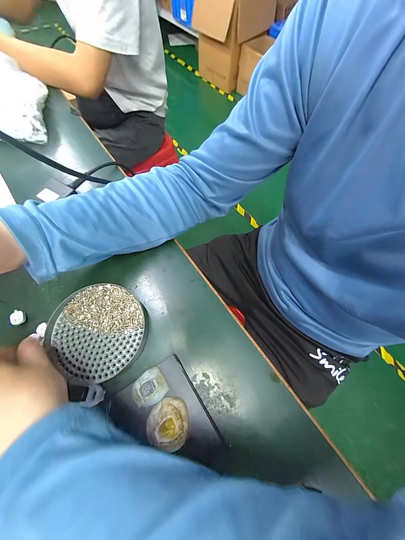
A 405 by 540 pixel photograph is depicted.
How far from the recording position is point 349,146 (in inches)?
6.99

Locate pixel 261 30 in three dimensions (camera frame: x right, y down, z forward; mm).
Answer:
(532, -2159, 1685)

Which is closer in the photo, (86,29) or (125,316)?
(125,316)

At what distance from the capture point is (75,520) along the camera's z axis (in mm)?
96

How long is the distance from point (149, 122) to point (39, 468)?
911 mm

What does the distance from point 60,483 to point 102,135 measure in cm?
88.8

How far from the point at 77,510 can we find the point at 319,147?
33.5 cm

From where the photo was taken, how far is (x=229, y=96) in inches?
75.18

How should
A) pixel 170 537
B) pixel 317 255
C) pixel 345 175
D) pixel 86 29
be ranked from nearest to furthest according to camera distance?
pixel 170 537
pixel 345 175
pixel 317 255
pixel 86 29

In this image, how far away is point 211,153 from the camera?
247mm

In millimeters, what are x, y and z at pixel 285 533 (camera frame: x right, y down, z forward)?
(49, 153, 109)

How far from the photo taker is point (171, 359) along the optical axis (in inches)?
8.50

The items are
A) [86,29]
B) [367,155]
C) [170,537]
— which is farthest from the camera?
[86,29]

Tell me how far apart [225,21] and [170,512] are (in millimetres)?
2722

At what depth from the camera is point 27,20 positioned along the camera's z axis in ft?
1.990

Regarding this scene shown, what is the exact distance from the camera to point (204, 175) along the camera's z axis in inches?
10.22

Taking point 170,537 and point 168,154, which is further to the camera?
point 168,154

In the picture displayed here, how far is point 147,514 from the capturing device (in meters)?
0.101

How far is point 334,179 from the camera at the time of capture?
202mm

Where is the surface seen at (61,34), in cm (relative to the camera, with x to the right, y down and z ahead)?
(-48.6, -81.3, 64.6)

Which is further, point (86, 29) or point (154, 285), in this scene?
point (86, 29)

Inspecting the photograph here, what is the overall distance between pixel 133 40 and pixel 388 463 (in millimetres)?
1744

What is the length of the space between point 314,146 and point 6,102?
58.4 cm
